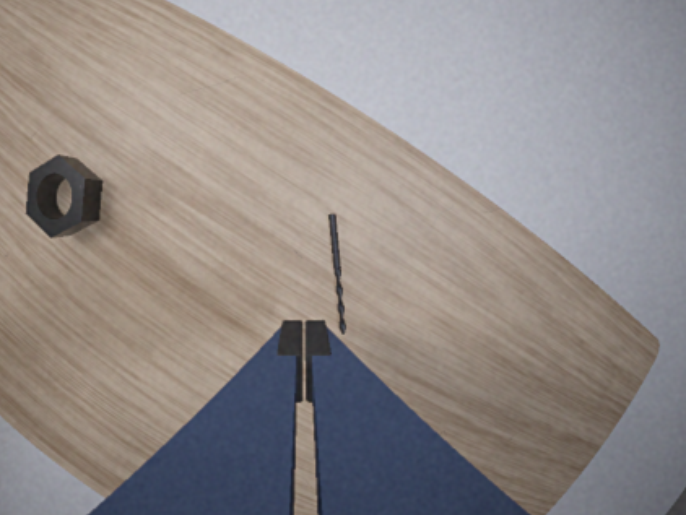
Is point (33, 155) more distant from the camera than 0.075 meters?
yes
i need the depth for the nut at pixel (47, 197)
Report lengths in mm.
About 174 millimeters from the camera.
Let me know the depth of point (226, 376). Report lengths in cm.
About 20.7 centimeters.
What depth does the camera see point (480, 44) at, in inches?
I'd say 7.8 inches.
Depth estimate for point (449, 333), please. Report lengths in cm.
Roughly 21.7 centimeters.
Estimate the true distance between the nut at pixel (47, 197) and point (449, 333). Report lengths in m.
The distance is about 0.235 meters.
